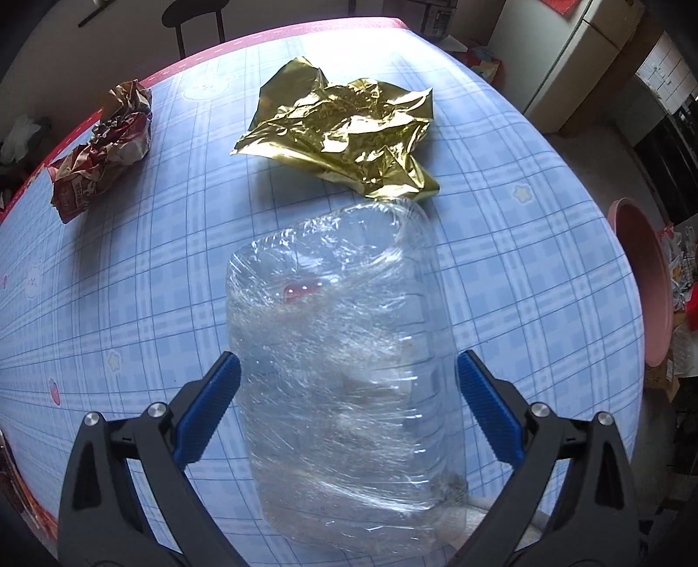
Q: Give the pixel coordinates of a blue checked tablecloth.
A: (131, 271)
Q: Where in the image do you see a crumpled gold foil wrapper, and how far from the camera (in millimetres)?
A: (345, 131), 152 millimeters
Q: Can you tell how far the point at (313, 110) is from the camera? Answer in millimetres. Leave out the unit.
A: 152
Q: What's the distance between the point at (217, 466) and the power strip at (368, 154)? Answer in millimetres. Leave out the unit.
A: Not in the image.
